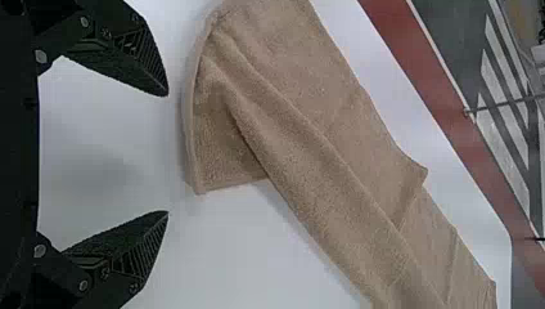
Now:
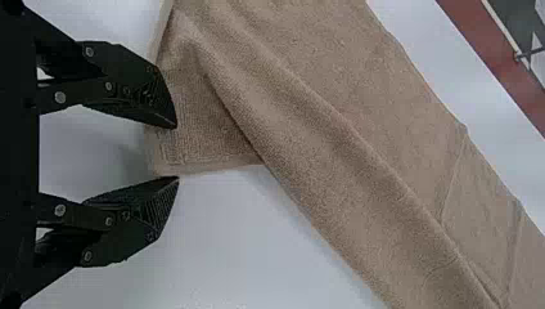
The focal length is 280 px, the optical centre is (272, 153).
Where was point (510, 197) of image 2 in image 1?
[453, 240]
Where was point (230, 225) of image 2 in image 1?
[229, 252]
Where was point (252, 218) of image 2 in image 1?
[247, 246]
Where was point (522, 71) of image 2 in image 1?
[468, 125]
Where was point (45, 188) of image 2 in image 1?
[84, 211]
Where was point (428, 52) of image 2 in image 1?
[395, 112]
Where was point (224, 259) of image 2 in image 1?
[221, 282]
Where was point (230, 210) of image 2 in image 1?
[230, 239]
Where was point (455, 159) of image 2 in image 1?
[411, 204]
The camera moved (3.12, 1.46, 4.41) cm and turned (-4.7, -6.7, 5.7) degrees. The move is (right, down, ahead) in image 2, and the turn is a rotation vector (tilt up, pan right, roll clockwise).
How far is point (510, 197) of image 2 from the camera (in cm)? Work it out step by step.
In image 1: (453, 240)
Lens distortion: small
Corrected for the turn = (453, 240) rotated by (4.7, 6.7, -5.7) degrees = (506, 201)
Parallax in x = 506 - 510 = -4 px, too small to triangulate
Depth ≈ 45.2 cm
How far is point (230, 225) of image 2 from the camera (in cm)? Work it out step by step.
In image 1: (229, 252)
Lens distortion: small
Corrected for the turn = (229, 252) rotated by (4.7, 6.7, -5.7) degrees = (271, 228)
Parallax in x = 271 - 230 = 41 px
Pixels from centre = 271 - 272 = -1 px
Depth = (focal length × move right - pixels from centre × move ahead) / parallax = (280 × 3.12 - (-1) × 4.41) / 41 = (873.6 - (-4.41)) / 41 = 878.01 / 41 = 21.4 cm
